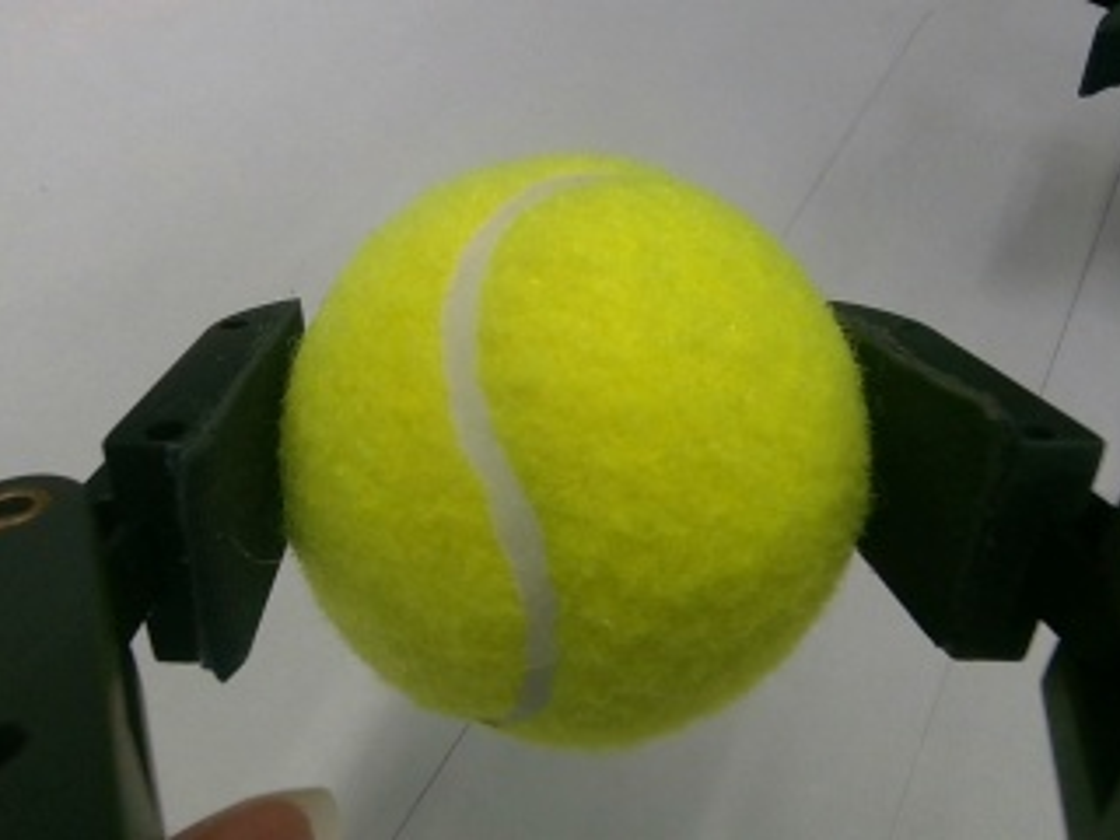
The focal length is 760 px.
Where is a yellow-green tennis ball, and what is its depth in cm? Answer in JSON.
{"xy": [575, 414], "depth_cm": 7.1}
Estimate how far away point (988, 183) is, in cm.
28.0
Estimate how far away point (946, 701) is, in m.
0.186
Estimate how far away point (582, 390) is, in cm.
7.1
